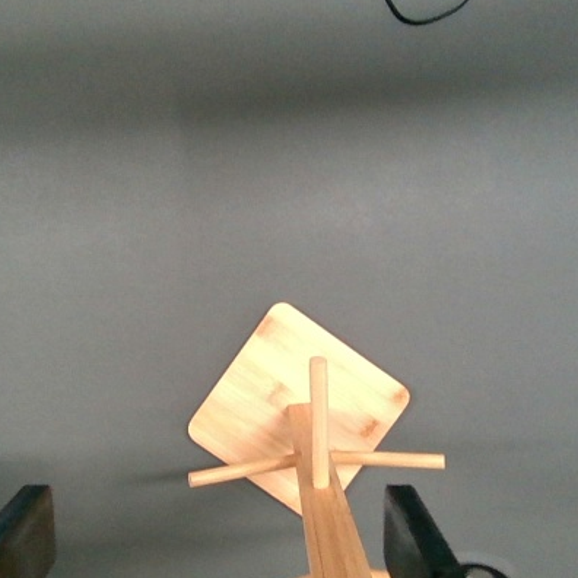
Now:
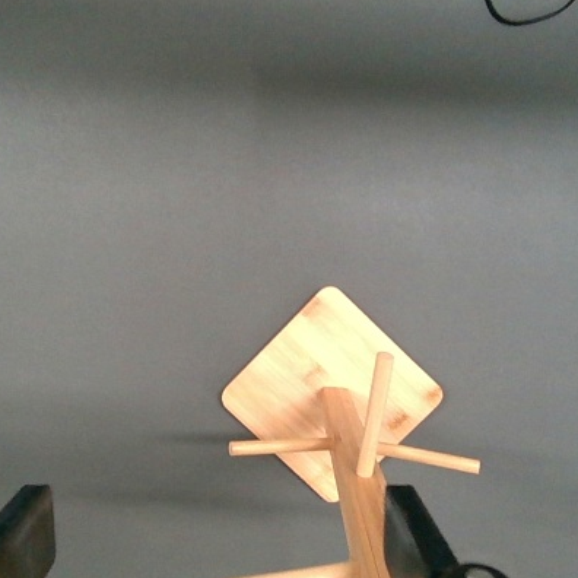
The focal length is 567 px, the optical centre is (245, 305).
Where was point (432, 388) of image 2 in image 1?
[398, 390]
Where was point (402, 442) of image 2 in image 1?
[375, 449]
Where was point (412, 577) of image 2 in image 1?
on the gripper
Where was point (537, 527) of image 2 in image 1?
[527, 515]
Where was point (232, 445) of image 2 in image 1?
[192, 476]
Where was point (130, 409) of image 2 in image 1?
[98, 455]
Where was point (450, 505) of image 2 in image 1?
[436, 506]
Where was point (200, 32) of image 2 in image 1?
[117, 72]
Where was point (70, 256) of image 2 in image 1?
[17, 309]
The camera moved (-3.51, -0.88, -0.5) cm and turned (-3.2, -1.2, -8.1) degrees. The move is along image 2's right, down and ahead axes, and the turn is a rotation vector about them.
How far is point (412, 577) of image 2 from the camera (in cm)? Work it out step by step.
Same point in image 1: it moves with the camera, so can't triangulate
Depth by eye ≈ 12.3 cm
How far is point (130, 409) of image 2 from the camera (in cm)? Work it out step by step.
Same point in image 1: (98, 455)
Lens distortion: small
Without the rotation = (98, 455) rotated by (3.2, 1.2, 8.1) degrees = (95, 400)
Disparity in x = 95 − 130 = -35 px
Pixels from centre = 95 − 245 = -150 px
Depth = (focal length × move right − pixels from centre × move ahead) ÷ disparity = (567 × (-3.51) − (-150) × (-0.5)) ÷ (-35) = (-1990.17 − 75) ÷ (-35) = -2065.17 ÷ (-35) = 59.0 cm
